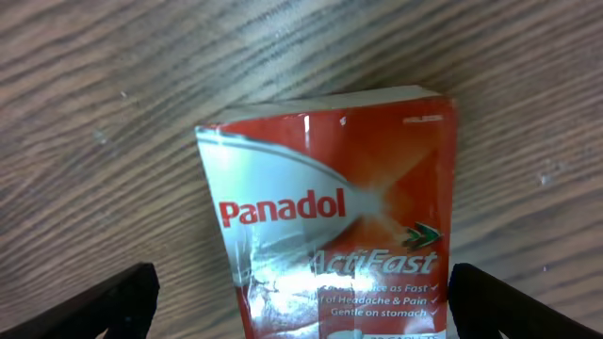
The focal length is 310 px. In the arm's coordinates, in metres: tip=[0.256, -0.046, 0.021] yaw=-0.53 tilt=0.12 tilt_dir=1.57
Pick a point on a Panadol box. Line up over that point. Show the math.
Panadol box: pixel (330, 207)
Going straight down, the gripper lands at: (298, 275)
Error right in the picture ≈ 0.010 m
Error up in the picture ≈ 0.023 m
Picture right, in the arm's axes = (cos(yaw), sin(yaw)) = (cos(-0.53), sin(-0.53)) = (0.863, -0.506)
Picture up, in the arm's axes = (-sin(yaw), cos(yaw)) = (0.506, 0.863)
Move = error right * picture right + error up * picture up = 0.010 * (0.863, -0.506) + 0.023 * (0.506, 0.863) = (0.020, 0.015) m
Target = tip + move = (0.256, -0.046) + (0.020, 0.015) = (0.276, -0.031) m
Length of the move = sqrt(0.020^2 + 0.015^2) = 0.025 m
Lined up to begin with (within 0.02 m)? 0.025 >= 0.02, so no
